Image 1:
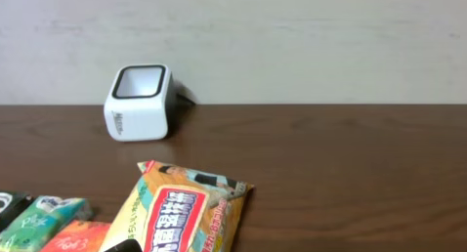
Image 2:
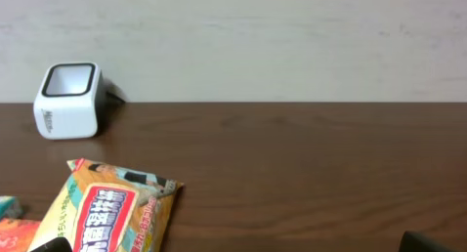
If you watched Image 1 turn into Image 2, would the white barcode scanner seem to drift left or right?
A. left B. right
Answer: A
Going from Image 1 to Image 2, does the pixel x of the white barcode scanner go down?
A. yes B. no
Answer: A
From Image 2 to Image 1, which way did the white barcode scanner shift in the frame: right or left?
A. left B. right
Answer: B
